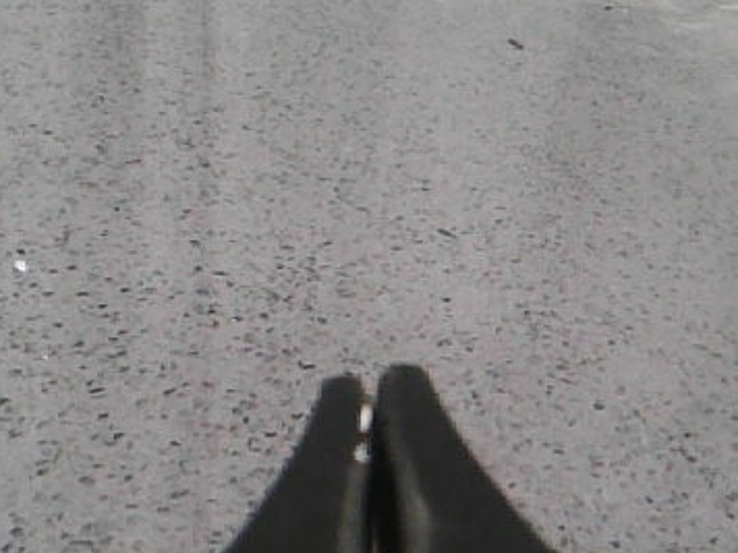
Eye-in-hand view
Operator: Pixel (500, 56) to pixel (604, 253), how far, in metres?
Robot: Around 0.147 metres.
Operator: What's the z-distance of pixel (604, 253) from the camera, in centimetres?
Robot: Approximately 30.3 centimetres.
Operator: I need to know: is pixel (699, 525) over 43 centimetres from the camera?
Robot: No.
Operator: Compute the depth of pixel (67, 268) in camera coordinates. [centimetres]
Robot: Its depth is about 24.8 centimetres.
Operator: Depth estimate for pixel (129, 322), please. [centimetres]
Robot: About 23.6 centimetres.
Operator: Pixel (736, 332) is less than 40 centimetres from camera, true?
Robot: Yes.
